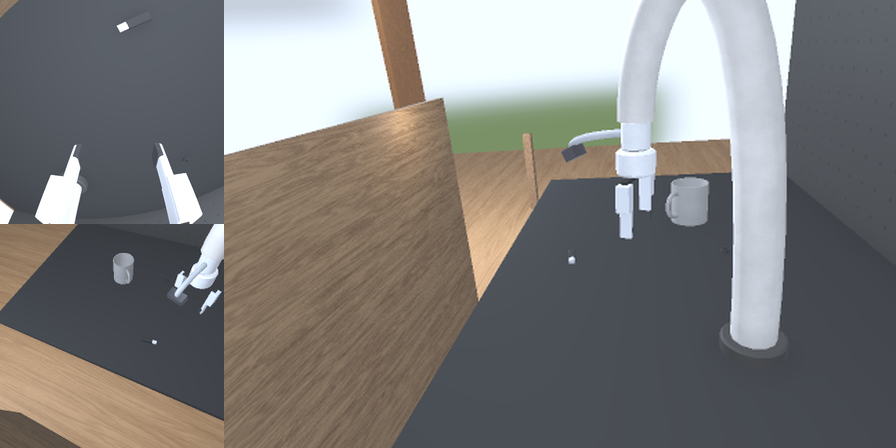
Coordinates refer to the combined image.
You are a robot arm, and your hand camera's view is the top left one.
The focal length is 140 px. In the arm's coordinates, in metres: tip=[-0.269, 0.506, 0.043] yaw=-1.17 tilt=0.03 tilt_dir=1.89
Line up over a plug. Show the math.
Plug: pixel (135, 22)
Spot straight below the gripper: (119, 112)
Offset right in the picture ≈ 0.026 m
Offset up in the picture ≈ 0.156 m
Picture right, in the arm's axes = (cos(yaw), sin(yaw)) = (cos(-1.17), sin(-1.17)) = (0.390, -0.921)
Picture up, in the arm's axes = (-sin(yaw), cos(yaw)) = (0.921, 0.390)
Move = offset right · picture right + offset up · picture up = 0.026 · (0.390, -0.921) + 0.156 · (0.921, 0.390) = (0.154, 0.037) m
Target = tip + move = (-0.269, 0.506) + (0.154, 0.037) = (-0.115, 0.543) m
Length of the move = √(0.154² + 0.037²) = 0.158 m
Lined up before the move (within 0.02 m)? 0.158 ≥ 0.02, so no
